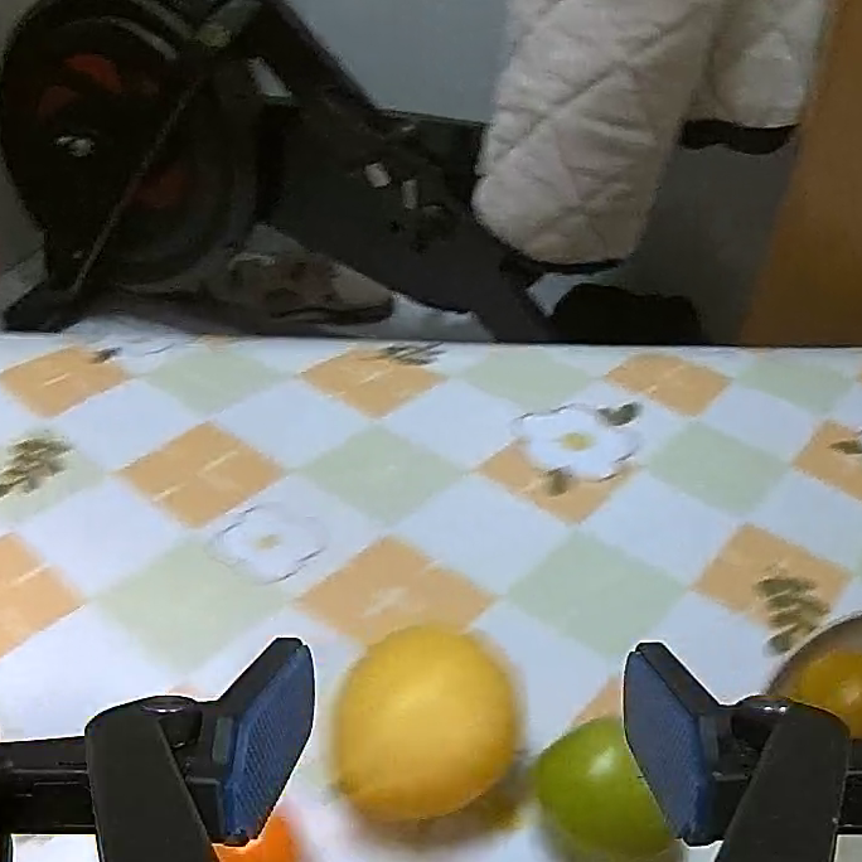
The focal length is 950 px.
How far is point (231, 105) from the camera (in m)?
1.095
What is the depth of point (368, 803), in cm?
25.8
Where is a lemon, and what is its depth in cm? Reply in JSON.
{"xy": [427, 716], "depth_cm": 25.8}
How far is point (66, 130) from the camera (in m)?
1.180
